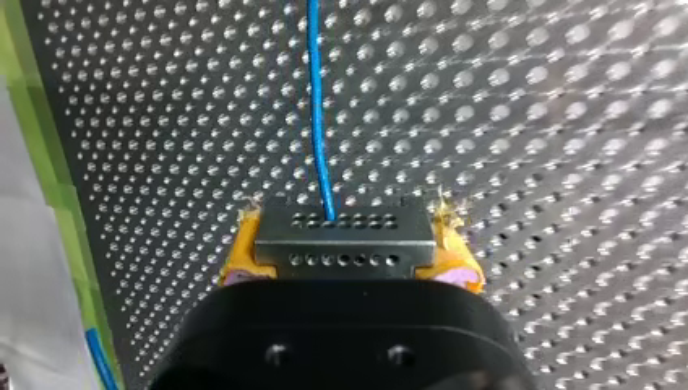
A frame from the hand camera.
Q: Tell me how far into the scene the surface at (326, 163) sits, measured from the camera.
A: 0.345 m.
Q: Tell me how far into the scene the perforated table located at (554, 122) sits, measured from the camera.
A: 0.276 m.
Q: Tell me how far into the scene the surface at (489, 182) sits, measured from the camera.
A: 0.300 m.
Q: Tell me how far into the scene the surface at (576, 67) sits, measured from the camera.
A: 0.263 m.
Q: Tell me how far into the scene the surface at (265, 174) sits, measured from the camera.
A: 0.373 m.
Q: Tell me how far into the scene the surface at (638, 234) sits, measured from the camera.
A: 0.274 m.
